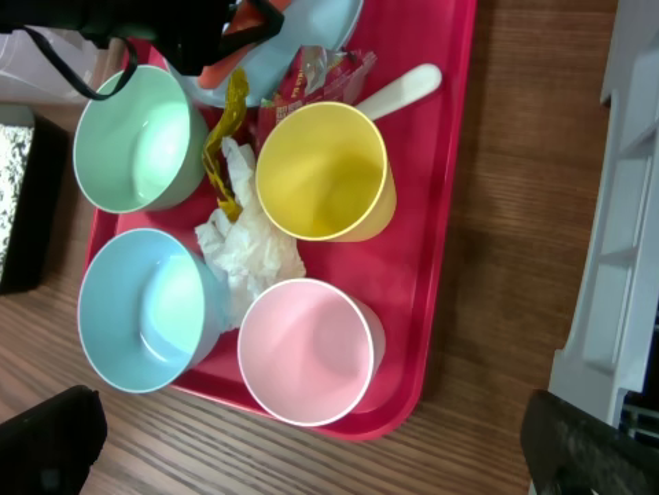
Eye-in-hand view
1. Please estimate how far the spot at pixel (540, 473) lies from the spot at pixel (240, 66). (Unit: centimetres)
30.2
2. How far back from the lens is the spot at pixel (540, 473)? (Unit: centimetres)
9.0
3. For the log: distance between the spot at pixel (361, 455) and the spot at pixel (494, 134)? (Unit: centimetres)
23.3
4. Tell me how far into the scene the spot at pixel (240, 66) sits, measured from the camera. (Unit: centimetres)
31.3
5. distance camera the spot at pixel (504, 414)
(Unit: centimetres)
27.7
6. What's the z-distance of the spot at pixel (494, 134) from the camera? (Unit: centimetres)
29.8
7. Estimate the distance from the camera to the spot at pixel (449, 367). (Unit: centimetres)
29.1
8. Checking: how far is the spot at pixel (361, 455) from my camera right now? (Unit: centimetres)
30.3
